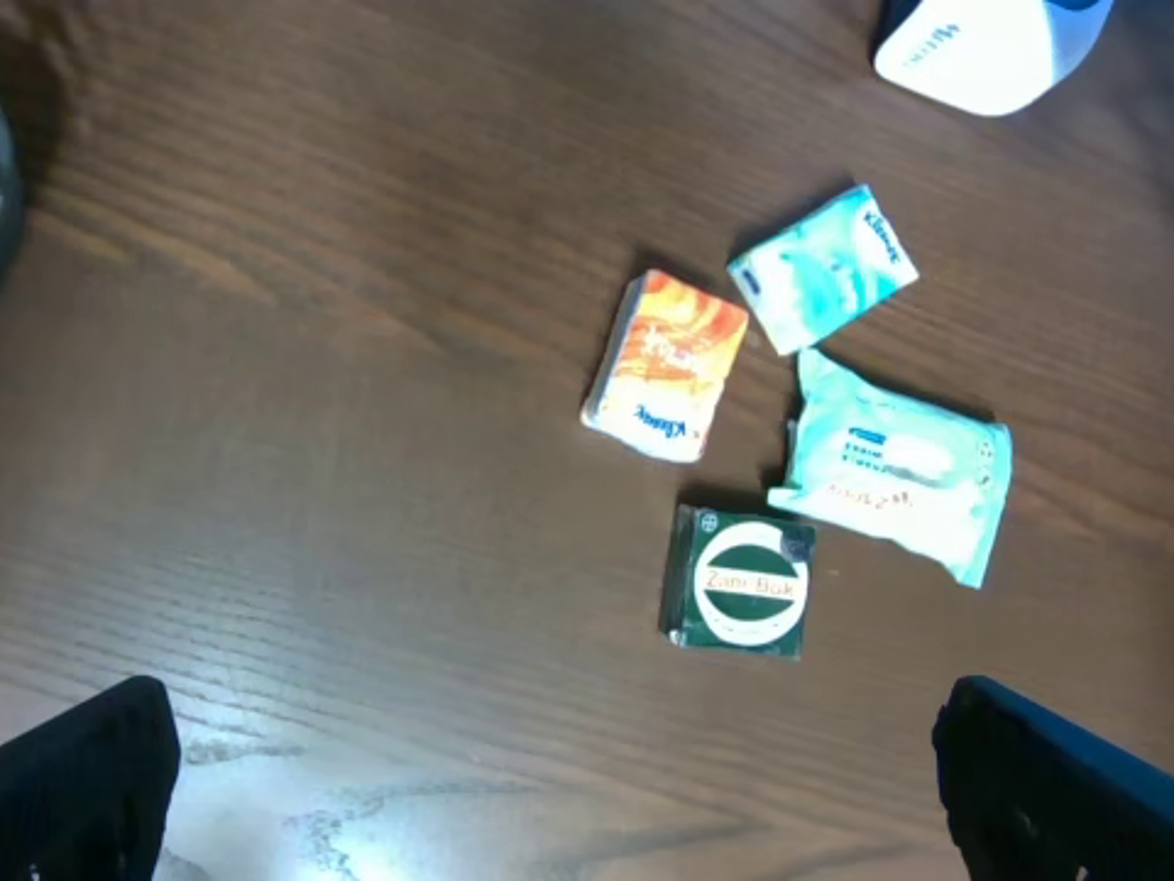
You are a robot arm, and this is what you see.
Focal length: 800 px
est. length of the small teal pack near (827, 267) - 0.08m
